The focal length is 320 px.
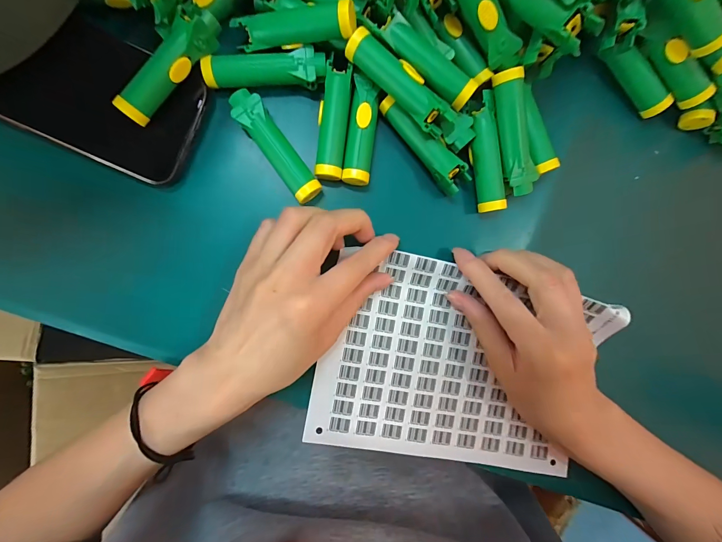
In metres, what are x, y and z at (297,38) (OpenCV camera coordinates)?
(-0.042, -0.153, 0.209)

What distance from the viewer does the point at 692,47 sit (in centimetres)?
20.8

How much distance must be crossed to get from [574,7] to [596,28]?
19 mm

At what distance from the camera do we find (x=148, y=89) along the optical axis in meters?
0.200

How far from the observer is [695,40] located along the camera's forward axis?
0.205 meters

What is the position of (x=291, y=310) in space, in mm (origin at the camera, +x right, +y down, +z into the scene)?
(-38, 22, 174)

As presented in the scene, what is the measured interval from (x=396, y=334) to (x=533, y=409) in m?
0.105

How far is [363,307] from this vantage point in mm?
239

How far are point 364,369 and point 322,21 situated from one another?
0.239 meters

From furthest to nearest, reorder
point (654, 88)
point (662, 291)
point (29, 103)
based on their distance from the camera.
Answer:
point (662, 291) → point (654, 88) → point (29, 103)

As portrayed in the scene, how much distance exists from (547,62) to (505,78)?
30 mm

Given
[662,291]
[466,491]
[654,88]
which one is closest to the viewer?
[654,88]

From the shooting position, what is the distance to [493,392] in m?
0.249

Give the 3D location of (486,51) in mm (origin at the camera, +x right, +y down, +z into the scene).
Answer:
(83, -146, 212)

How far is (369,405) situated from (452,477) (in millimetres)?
125

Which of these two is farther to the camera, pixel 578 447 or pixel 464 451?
pixel 464 451

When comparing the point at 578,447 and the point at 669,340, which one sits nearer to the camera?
the point at 578,447

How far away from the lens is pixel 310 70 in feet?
0.694

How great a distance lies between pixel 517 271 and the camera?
0.667 feet

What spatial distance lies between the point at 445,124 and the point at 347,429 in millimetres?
230

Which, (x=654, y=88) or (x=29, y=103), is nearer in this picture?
(x=29, y=103)

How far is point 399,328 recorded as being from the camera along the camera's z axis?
0.795 feet

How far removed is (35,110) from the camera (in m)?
0.209
